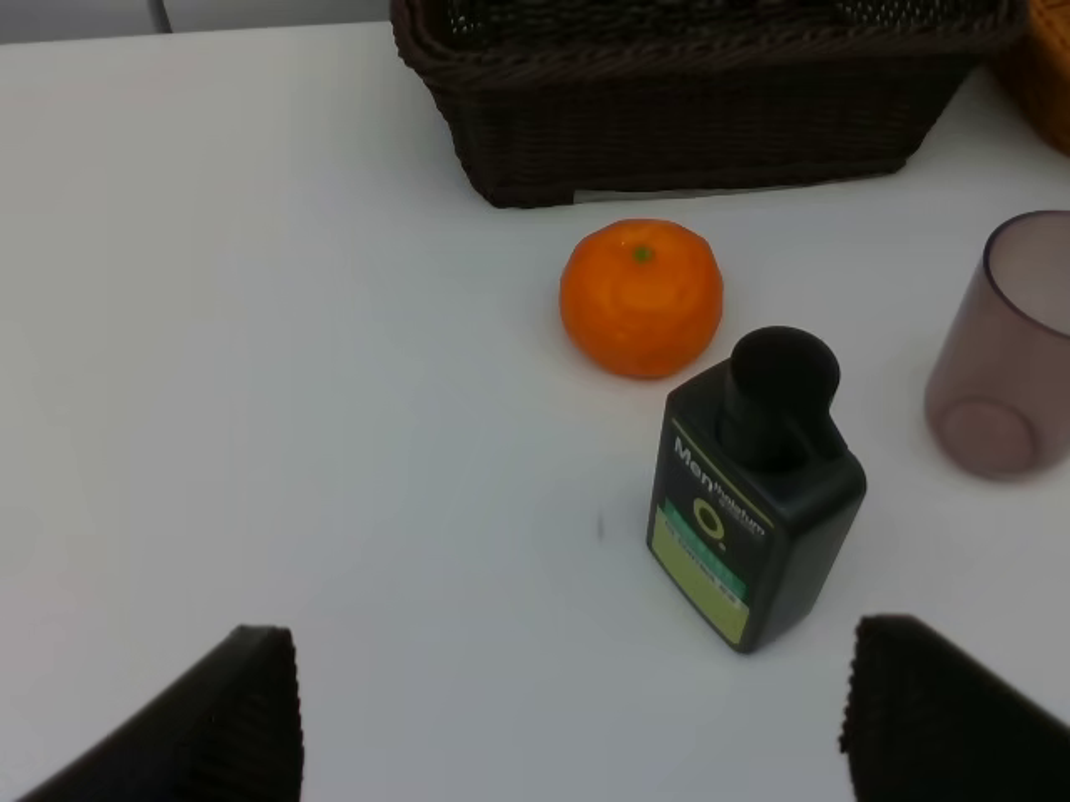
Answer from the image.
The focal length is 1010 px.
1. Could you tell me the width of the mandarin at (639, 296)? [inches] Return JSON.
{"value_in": 2.8}
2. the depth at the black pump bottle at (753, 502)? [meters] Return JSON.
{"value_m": 0.318}
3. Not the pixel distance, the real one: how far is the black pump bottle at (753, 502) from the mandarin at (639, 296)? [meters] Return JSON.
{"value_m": 0.143}
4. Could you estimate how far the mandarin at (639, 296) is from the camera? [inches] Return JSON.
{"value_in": 17.2}
